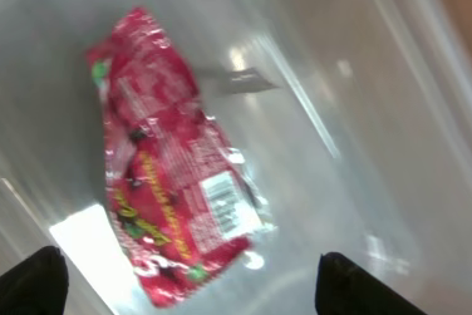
**Question:** How long is the red wrapper, as best you can tell? (Unit: centimeters) No need to be exact.
**Answer:** 12 centimeters

**Question:** Tell me the width of the red wrapper in the real world. (Unit: centimeters) No need to be exact.
**Answer:** 6 centimeters

